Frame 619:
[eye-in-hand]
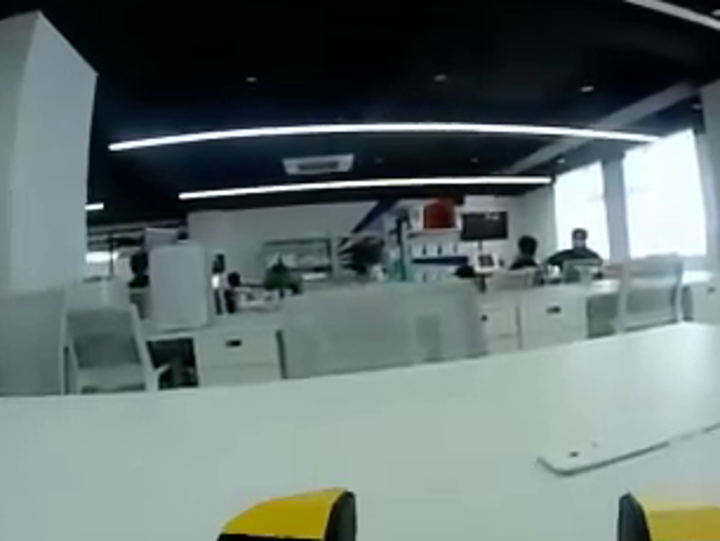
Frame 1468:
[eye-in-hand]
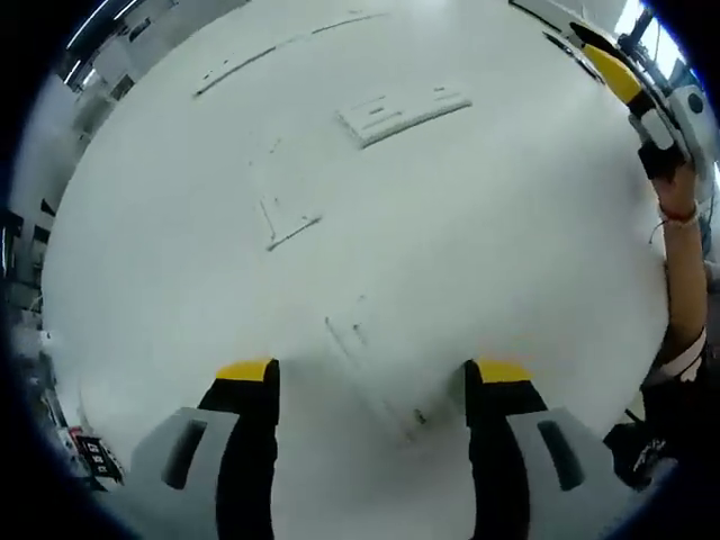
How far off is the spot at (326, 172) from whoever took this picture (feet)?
0.5 feet
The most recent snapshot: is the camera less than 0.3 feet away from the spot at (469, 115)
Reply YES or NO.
NO
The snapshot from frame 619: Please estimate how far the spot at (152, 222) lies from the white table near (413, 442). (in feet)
19.2 feet
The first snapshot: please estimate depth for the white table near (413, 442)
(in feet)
1.9 feet
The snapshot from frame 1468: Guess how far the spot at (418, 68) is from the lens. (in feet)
0.6 feet
